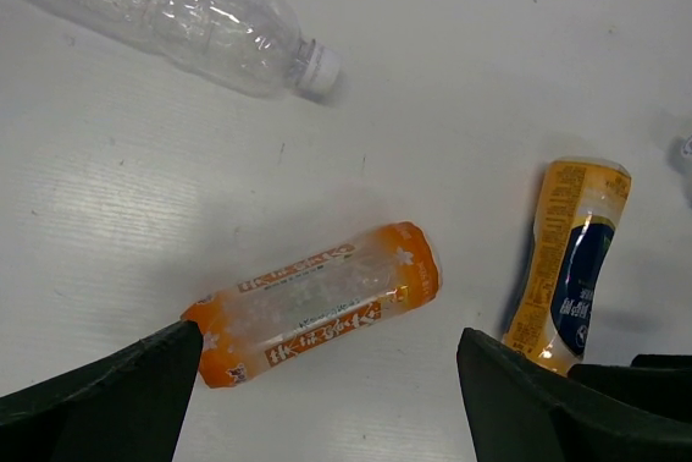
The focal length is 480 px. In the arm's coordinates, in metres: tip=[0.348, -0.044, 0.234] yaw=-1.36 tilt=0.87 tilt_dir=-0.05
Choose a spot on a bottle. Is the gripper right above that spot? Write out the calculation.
Bottle: at (266, 320)
Spot straight below the gripper: (262, 290)
Offset right in the image ≈ 0.001 m
Offset up in the image ≈ -0.018 m
Image right, in the arm's axes = (cos(yaw), sin(yaw)) = (cos(-1.36), sin(-1.36)) = (0.209, -0.978)
Image up, in the arm's axes = (-sin(yaw), cos(yaw)) = (0.978, 0.209)
Move = offset right * image right + offset up * image up = 0.001 * (0.209, -0.978) + (-0.018) * (0.978, 0.209) = (-0.017, -0.005) m
New position = tip + move = (0.348, -0.044) + (-0.017, -0.005) = (0.331, -0.049) m
Distance to move = sqrt((-0.017)^2 + (-0.005)^2) = 0.018 m
Lined up (within 0.02 m)? 0.018 < 0.02, so yes
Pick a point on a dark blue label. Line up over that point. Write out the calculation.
Dark blue label: at (588, 241)
Spot straight below the gripper: (262, 290)
Offset right in the image ≈ 0.243 m
Offset up in the image ≈ 0.035 m
Image right, in the arm's axes = (cos(yaw), sin(yaw)) = (cos(-1.36), sin(-1.36)) = (0.209, -0.978)
Image up, in the arm's axes = (-sin(yaw), cos(yaw)) = (0.978, 0.209)
Move = offset right * image right + offset up * image up = 0.243 * (0.209, -0.978) + 0.035 * (0.978, 0.209) = (0.085, -0.230) m
New position = tip + move = (0.348, -0.044) + (0.085, -0.230) = (0.433, -0.274) m
Distance to move = sqrt(0.085^2 + (-0.230)^2) = 0.245 m
Already lined up (within 0.02 m)? 0.245 >= 0.02, so no
